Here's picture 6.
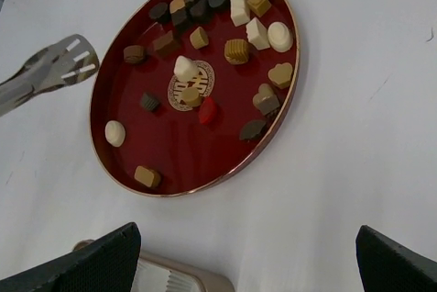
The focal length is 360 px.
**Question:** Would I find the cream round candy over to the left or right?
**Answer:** Left.

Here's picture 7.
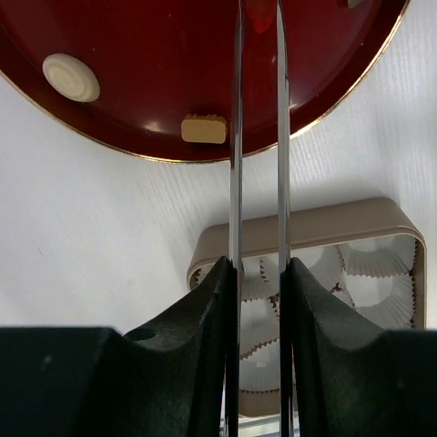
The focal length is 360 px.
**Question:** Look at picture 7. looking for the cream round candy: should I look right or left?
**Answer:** Left.

